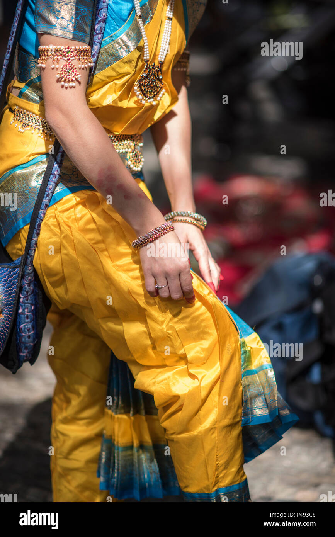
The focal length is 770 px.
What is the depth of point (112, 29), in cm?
108.8
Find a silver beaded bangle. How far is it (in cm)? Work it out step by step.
Location: (152, 235)
Opposite edges: (132, 246), (172, 224)
Apparent size = √((172 − 132)² + (246 − 224)²) = 46 px
Real size ≈ 6.4 cm
Depth = focal length × real size ÷ apparent size = 770 × 6.4 ÷ 46 = 107.1 cm
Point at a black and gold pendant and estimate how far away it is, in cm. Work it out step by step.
Location: (150, 84)
Opposite edges: (147, 102), (153, 62)
Apparent size = √((153 − 147)² + (102 − 62)²) = 40 px
Real size ≈ 5.9 cm
Depth = focal length × real size ÷ apparent size = 770 × 5.9 ÷ 40 = 113.6 cm
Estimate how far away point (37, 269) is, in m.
1.129
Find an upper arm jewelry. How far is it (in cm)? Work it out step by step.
Location: (67, 67)
Opposite edges: (39, 55), (91, 67)
Apparent size = √((91 − 39)² + (67 − 55)²) = 53 px
Real size ≈ 7.1 cm
Depth = focal length × real size ÷ apparent size = 770 × 7.1 ÷ 53 = 103.2 cm
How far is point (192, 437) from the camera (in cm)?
107.7
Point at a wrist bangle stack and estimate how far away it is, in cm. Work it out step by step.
Location: (189, 215)
Opposite edges: (165, 214), (206, 220)
Apparent size = √((206 − 165)² + (220 − 214)²) = 41 px
Real size ≈ 7.0 cm
Depth = focal length × real size ÷ apparent size = 770 × 7.0 ÷ 41 = 131.5 cm
